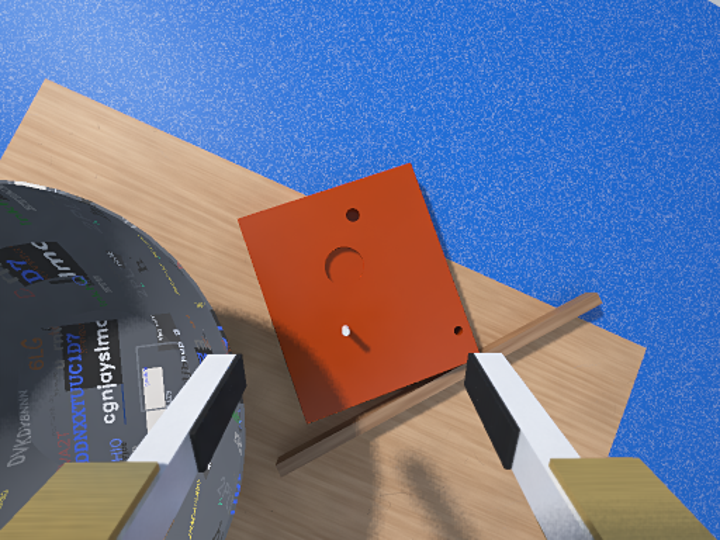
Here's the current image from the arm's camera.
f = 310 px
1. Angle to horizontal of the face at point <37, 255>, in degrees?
49
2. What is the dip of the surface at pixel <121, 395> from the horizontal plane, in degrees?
0
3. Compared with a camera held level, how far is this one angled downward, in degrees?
85
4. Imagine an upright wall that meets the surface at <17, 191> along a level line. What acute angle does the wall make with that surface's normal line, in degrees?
66
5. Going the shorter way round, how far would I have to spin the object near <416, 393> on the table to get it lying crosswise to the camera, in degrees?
27
